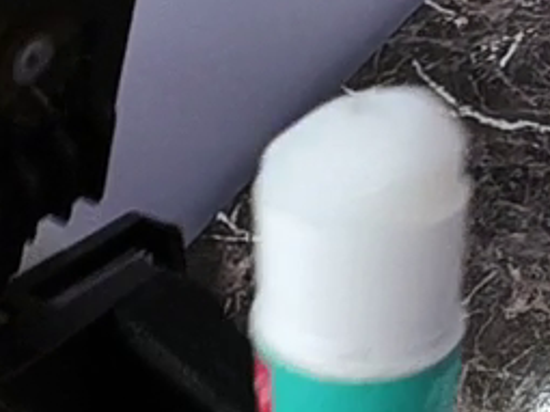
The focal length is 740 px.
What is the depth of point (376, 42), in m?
0.739
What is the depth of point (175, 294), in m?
0.141
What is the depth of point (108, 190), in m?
0.622
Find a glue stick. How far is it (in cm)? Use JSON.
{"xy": [361, 190], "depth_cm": 6.6}
